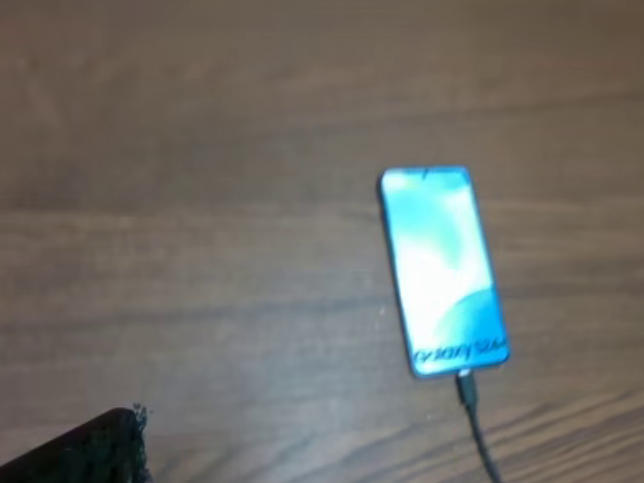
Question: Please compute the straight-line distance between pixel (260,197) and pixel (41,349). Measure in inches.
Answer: 6.5

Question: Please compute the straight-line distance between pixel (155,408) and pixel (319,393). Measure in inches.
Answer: 4.0

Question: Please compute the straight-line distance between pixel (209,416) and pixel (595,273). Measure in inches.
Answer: 12.5

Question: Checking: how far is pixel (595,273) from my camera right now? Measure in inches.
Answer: 16.4

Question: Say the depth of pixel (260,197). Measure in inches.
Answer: 15.7

